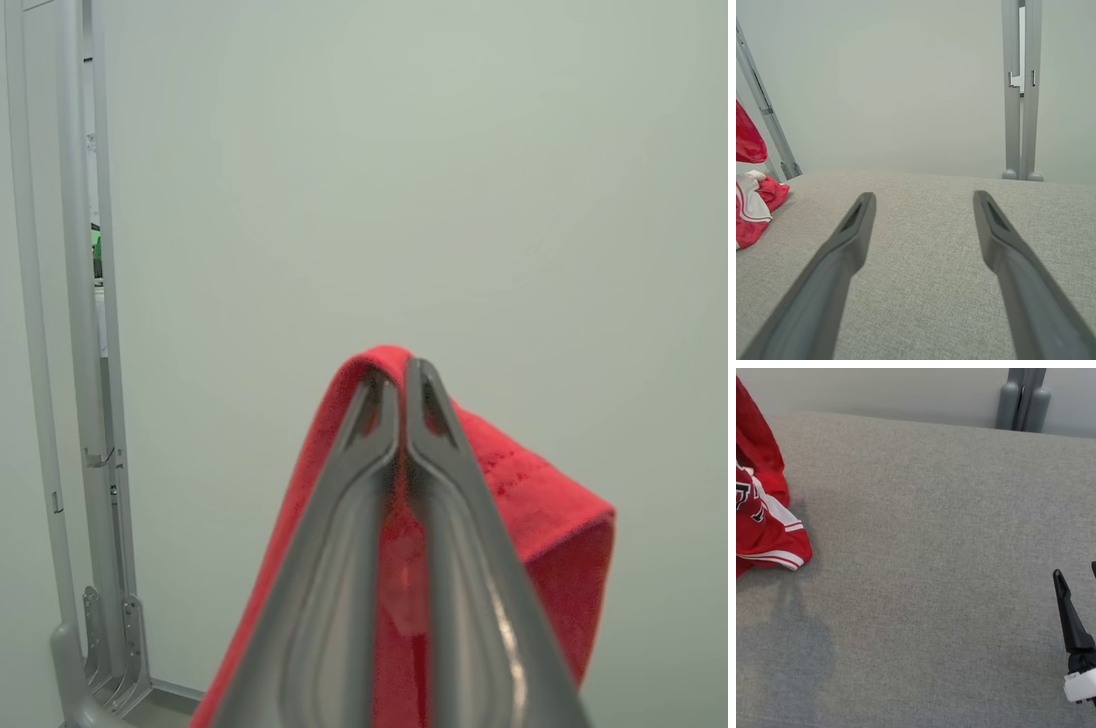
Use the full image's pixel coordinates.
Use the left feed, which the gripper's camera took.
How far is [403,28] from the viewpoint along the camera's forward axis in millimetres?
622

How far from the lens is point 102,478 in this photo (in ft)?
2.822

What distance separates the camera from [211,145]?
73.4 cm

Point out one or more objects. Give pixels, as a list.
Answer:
- garment (546,505)

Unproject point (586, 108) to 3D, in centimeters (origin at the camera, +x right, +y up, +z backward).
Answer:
(26.6, 30.7, -57.0)

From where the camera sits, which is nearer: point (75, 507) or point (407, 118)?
point (407, 118)

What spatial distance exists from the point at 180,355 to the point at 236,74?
1.413ft

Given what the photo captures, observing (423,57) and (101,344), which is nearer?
(423,57)

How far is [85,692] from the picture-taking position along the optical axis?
2.800 ft

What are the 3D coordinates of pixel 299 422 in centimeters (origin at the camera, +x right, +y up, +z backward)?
(-9.7, -8.6, -74.8)

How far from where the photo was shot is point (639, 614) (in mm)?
627

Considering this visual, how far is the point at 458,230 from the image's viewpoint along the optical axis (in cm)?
63.7

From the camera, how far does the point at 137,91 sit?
76.1 cm

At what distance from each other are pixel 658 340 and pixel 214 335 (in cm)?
61.7

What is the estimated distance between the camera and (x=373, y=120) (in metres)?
0.651

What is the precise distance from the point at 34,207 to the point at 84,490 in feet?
1.524

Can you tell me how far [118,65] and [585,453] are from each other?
89.8 cm

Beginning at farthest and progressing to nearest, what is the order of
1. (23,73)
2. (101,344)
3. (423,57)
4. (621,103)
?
(101,344) > (23,73) > (423,57) > (621,103)
